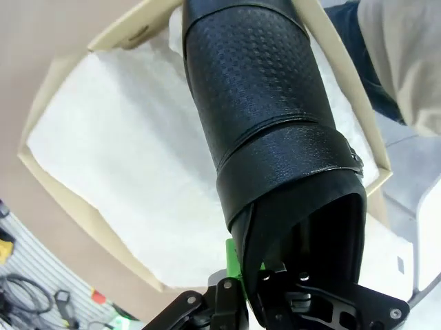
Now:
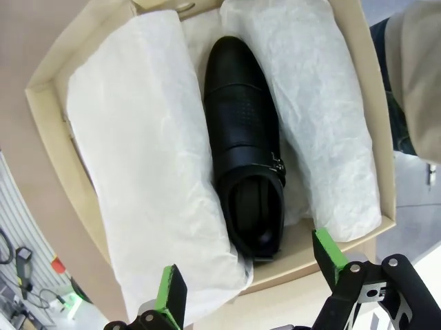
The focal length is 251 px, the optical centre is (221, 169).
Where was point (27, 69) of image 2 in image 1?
[10, 132]
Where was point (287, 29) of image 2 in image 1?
hidden
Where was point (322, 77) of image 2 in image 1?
hidden
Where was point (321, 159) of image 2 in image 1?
hidden
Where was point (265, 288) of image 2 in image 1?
hidden
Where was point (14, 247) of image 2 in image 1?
[51, 294]
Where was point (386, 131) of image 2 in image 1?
[362, 93]
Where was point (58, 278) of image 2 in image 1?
[100, 308]
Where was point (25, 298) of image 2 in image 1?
out of view
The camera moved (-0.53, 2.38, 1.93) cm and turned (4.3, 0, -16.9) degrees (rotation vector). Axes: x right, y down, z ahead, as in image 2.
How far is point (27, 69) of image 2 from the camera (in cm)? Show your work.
Match in image 1: (10, 132)
Lens distortion: too large to triangulate
Estimated depth: about 29.0 cm
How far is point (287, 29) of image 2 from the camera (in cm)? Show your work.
Match in image 1: hidden, so can't triangulate
Estimated depth: about 21.5 cm
